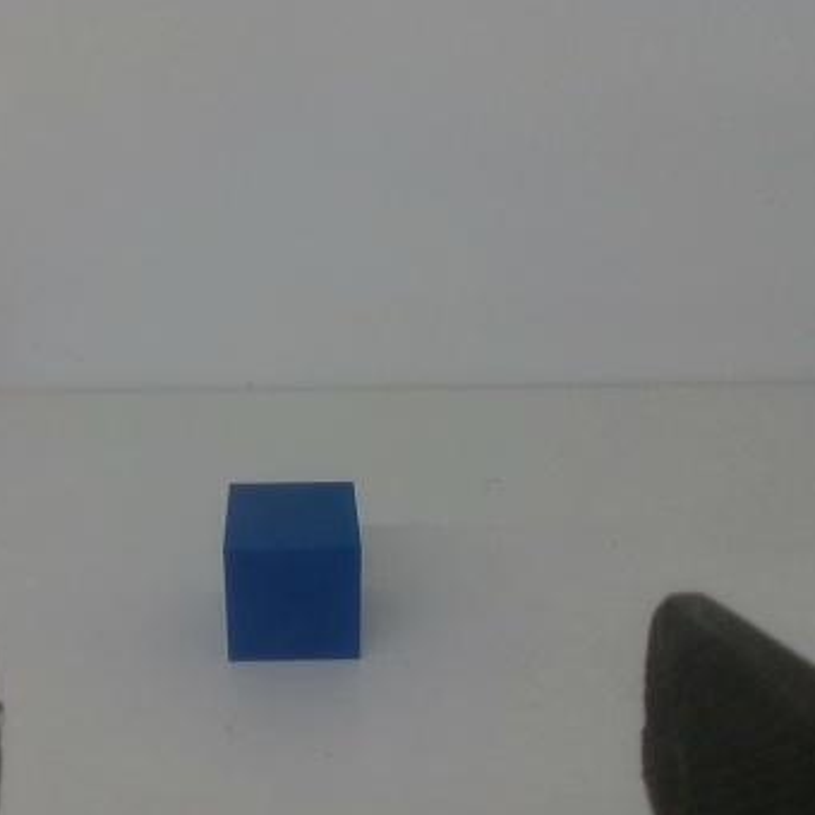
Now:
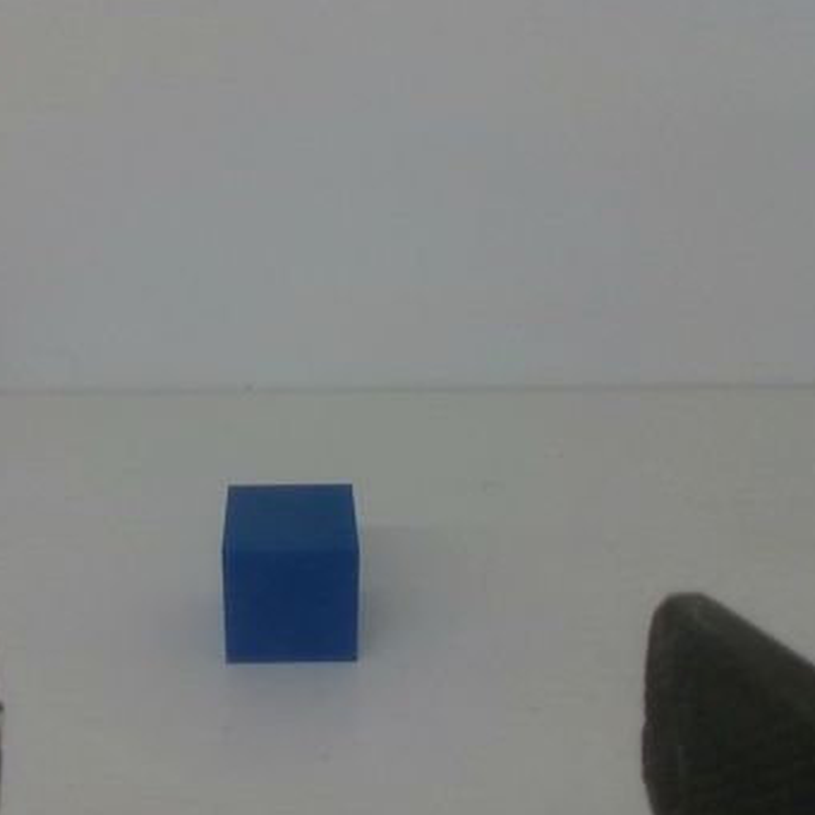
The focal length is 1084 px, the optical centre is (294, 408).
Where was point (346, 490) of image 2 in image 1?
[348, 487]
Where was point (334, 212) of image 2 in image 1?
[335, 209]
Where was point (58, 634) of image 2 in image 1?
[60, 632]
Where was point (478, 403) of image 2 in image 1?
[480, 400]
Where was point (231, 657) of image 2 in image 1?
[233, 656]
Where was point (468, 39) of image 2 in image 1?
[469, 35]
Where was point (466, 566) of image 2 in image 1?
[468, 564]
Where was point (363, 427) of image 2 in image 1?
[365, 425]
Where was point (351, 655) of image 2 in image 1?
[354, 653]
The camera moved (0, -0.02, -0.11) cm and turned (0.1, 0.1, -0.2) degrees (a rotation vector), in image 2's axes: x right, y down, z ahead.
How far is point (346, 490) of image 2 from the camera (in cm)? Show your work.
Match in image 1: (348, 487)
Lens distortion: small
Without the rotation = (348, 487) rotated by (-0.1, -0.1, 0.2) degrees = (346, 489)
Shift in y = 489 - 490 = -1 px, too small to triangulate
Estimated depth ≈ 44.2 cm
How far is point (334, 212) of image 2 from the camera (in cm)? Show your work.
Match in image 1: (335, 209)
Lens distortion: small
Without the rotation = (335, 209) rotated by (-0.1, -0.1, 0.2) degrees = (334, 211)
Shift in y = 211 - 212 = -1 px, too small to triangulate
Estimated depth ≈ 60.9 cm
